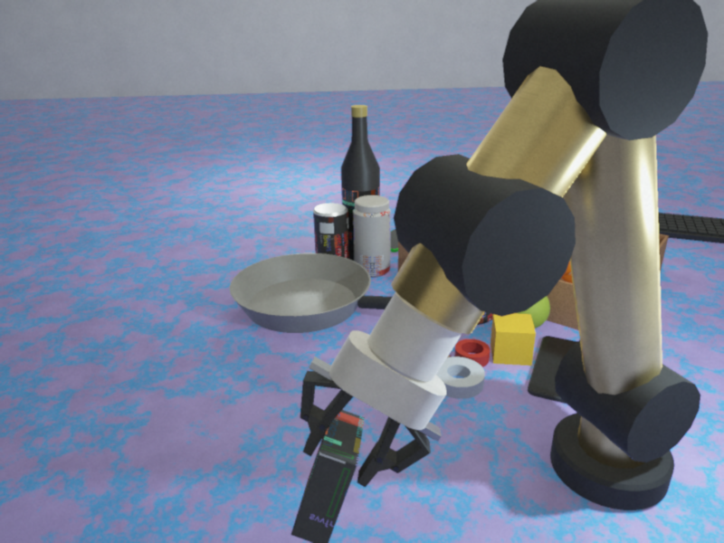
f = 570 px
Weighing the spot at pixel (509, 240) against the jar at (372, 234) for camera distance, the nearer is the spot at pixel (509, 240).
Depth comparison of the box at (329, 479) and the spot at pixel (647, 498): the farther is the spot at pixel (647, 498).
The spot at pixel (608, 261) is farther from the camera than the spot at pixel (564, 176) by 7 cm.
Relative to the camera, the block at (512, 339) sits at a depth of 81 cm.
The camera's distance to the spot at pixel (329, 311) is greater than its distance to the spot at pixel (500, 300) by 49 cm.
The spot at pixel (586, 239) sits 47 cm from the camera.
